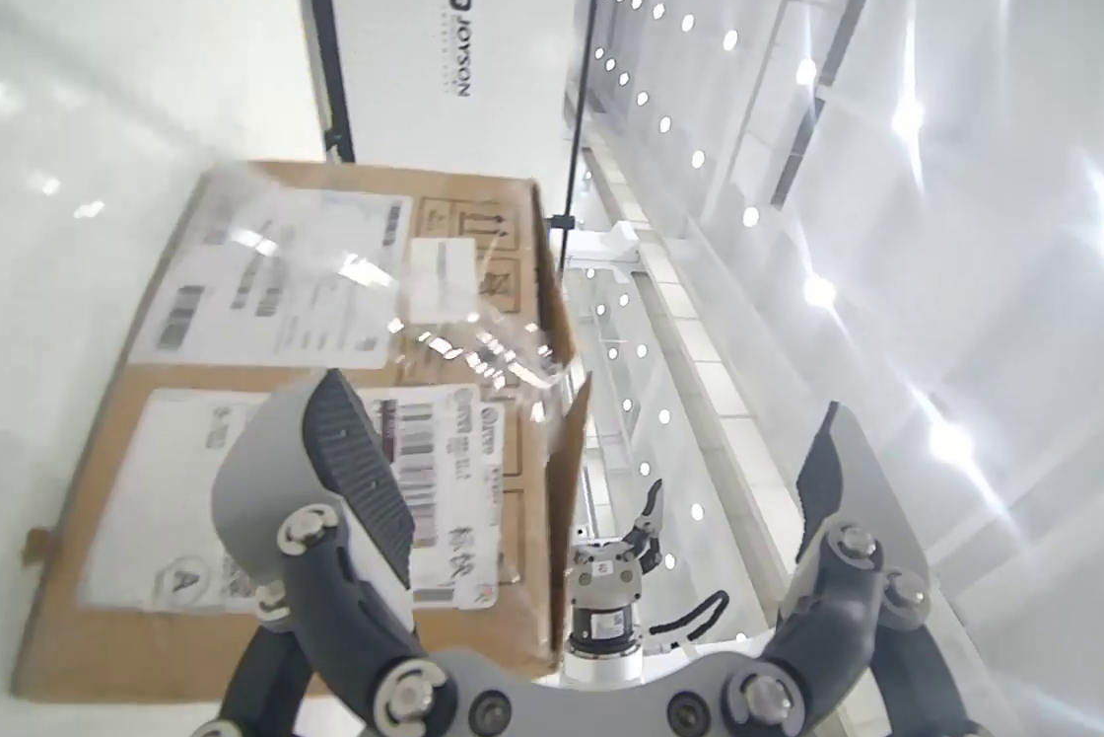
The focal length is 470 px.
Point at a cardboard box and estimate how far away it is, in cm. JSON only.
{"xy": [107, 644], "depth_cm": 12.8}
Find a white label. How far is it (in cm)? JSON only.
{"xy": [445, 264], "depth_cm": 21.8}
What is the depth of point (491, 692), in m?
0.061
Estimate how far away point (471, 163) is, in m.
2.254
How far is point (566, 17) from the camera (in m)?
1.887
